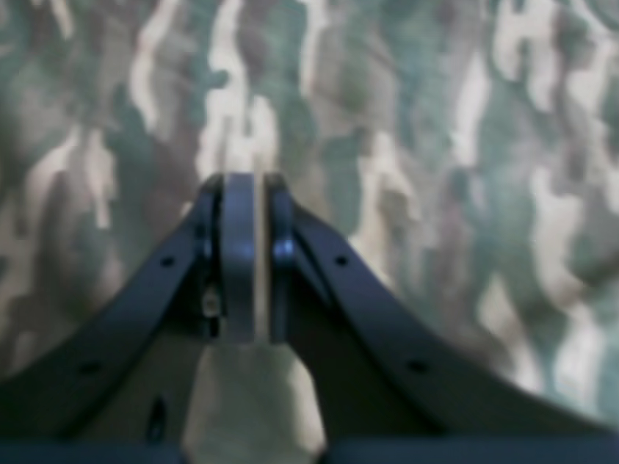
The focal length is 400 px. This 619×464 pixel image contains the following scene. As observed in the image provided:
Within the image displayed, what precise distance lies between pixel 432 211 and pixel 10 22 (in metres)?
0.207

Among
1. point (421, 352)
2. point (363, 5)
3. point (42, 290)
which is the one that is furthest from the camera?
point (363, 5)

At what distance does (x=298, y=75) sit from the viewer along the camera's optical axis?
0.188 m

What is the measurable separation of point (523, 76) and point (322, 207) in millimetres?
123

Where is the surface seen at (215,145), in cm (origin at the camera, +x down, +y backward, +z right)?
(-3.8, -17.4, -4.2)

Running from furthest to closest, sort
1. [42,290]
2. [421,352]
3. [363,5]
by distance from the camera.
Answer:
[363,5] → [42,290] → [421,352]

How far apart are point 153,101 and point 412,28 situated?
131 millimetres

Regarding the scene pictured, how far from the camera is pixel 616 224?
201 mm

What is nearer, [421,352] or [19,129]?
[421,352]

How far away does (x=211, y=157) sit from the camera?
0.565ft

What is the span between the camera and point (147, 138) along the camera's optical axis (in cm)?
16.6

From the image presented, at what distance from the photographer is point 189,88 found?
0.573ft

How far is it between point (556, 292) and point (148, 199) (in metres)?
0.180

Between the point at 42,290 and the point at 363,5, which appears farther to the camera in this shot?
the point at 363,5

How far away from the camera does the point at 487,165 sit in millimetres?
195

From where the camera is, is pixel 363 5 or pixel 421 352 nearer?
pixel 421 352

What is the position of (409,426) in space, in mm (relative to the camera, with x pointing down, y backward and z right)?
(26, -56, 13)

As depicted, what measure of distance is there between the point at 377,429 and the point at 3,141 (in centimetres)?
17.5

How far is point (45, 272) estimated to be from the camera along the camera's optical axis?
14.8 cm

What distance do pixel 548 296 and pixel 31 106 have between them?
0.777 ft

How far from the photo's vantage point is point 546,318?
185 millimetres

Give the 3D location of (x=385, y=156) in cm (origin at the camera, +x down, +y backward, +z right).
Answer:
(-3.4, -18.6, 3.3)

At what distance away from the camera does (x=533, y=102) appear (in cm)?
20.8
